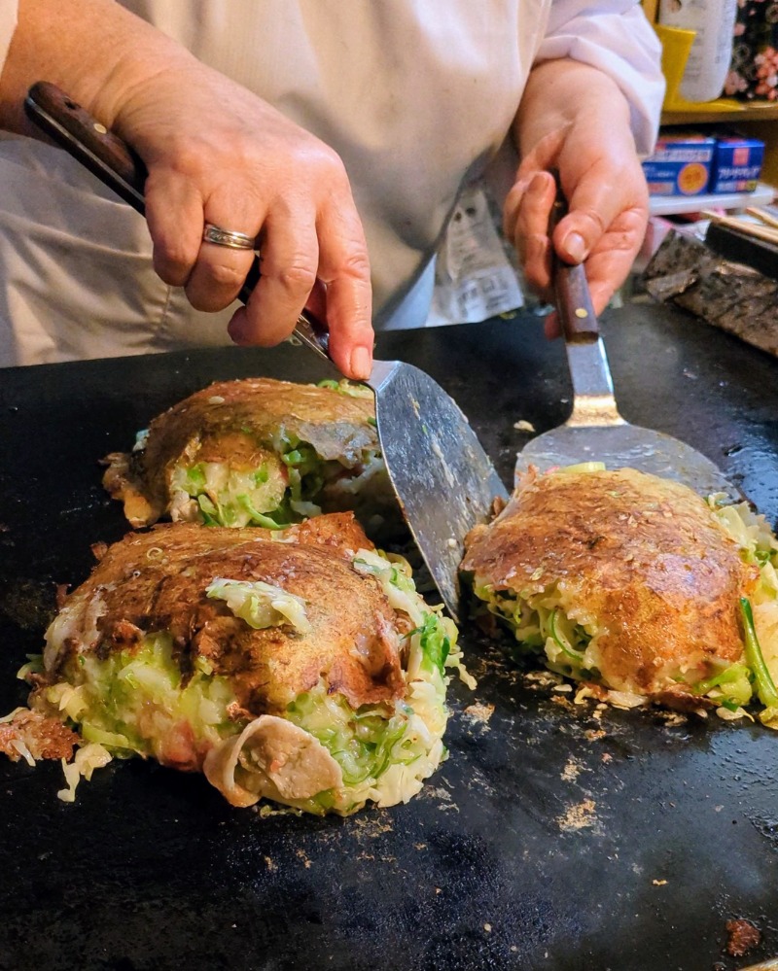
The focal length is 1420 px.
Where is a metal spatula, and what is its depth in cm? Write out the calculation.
Pixel: (399, 389)
Opposite edges: (41, 82), (480, 521)
Size in the image = √((480 − 41)² + (521 − 82)²) = 621 px
Actual size ≈ 23.0 cm
Depth = focal length × actual size ÷ size in the image = 1420 × 23.0 ÷ 621 = 52.6 cm
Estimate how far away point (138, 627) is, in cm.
45.4
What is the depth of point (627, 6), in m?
0.78
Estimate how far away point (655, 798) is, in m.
0.45
